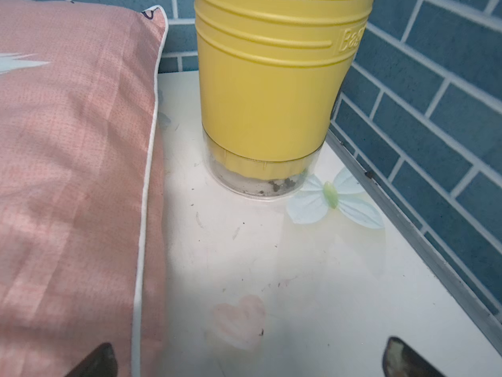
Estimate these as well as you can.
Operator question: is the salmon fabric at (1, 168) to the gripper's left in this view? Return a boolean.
true

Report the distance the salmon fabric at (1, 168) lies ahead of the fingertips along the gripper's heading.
About 5.4 centimeters along the axis.

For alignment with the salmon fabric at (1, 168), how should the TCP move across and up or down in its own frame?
It's 11.3 centimeters left and 4.2 centimeters up.

